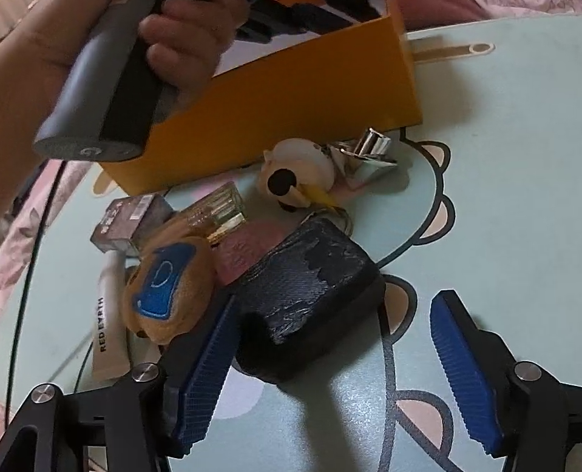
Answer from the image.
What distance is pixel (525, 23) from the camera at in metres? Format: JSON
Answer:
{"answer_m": 0.209}
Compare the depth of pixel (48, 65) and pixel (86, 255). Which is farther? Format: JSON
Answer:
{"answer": "pixel (86, 255)"}
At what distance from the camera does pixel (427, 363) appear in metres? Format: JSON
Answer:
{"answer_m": 0.118}
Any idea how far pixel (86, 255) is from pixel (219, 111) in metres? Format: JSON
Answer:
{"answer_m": 0.174}
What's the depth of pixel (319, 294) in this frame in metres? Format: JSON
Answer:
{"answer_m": 0.124}
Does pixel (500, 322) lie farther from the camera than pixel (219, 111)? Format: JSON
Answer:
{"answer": false}
